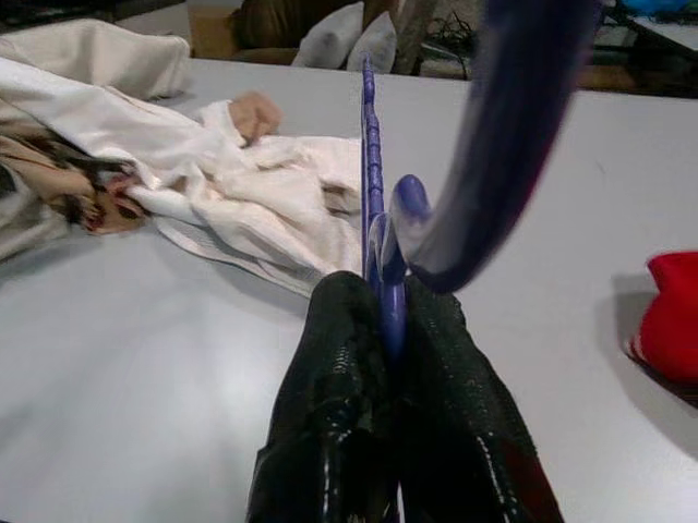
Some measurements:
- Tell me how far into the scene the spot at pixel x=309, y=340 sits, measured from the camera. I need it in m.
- 0.069 m
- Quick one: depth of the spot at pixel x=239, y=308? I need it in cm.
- 28.4 cm
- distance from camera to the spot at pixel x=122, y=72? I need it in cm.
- 51.9 cm
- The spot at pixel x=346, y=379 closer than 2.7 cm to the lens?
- no
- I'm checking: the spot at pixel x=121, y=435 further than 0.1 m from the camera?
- yes
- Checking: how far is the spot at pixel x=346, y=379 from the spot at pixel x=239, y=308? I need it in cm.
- 23.4 cm
